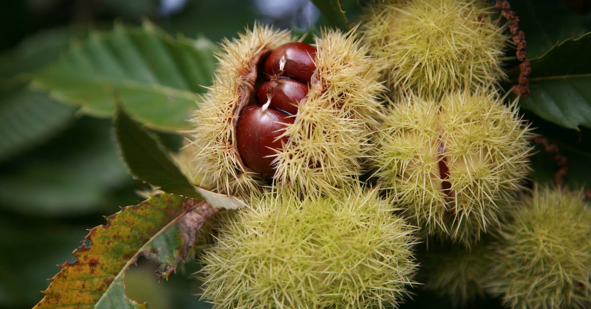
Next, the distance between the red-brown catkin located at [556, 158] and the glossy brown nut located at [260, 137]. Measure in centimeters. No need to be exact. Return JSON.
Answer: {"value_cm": 14}
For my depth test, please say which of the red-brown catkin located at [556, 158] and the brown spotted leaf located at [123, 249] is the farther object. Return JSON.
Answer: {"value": "red-brown catkin"}
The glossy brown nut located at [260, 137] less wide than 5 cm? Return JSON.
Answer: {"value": true}
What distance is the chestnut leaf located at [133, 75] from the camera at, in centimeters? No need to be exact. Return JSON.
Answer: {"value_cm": 33}
